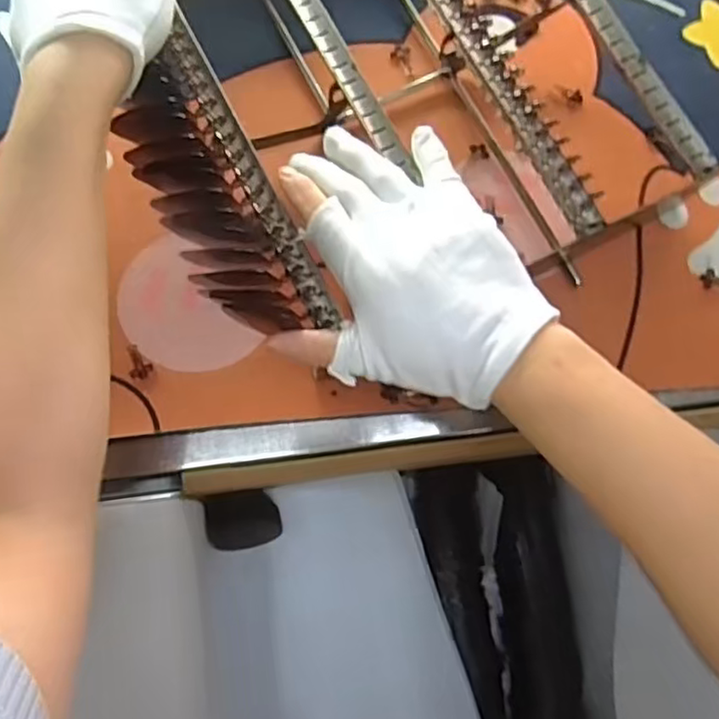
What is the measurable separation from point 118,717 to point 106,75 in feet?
1.051

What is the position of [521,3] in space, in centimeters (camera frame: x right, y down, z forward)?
(11.2, -24.9, 47.9)

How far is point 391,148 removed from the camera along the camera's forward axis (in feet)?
1.268

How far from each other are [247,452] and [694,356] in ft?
0.937

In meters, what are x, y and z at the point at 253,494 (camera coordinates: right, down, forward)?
(-0.076, 0.096, 0.471)

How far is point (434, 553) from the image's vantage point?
0.503m

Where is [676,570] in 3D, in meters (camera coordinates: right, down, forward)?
(0.134, 0.090, 0.290)

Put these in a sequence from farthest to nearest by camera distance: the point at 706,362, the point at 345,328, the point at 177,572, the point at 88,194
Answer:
the point at 706,362 → the point at 177,572 → the point at 345,328 → the point at 88,194

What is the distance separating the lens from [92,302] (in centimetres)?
29.3

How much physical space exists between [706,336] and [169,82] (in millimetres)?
357

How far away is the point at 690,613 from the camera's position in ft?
0.950

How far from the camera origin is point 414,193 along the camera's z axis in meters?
0.355

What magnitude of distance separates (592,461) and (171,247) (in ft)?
0.919

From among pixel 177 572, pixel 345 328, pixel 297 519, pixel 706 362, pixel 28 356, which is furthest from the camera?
pixel 297 519

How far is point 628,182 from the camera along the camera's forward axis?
0.455 meters

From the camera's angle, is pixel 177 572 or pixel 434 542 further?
pixel 434 542

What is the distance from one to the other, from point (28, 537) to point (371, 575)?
0.921ft

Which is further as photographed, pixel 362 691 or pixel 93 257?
pixel 362 691

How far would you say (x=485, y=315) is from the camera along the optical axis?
1.074 feet

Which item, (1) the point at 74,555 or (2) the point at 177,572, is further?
(2) the point at 177,572

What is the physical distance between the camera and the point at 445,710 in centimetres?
46.2

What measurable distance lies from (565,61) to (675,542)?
0.337m

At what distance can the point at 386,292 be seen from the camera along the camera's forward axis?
330mm
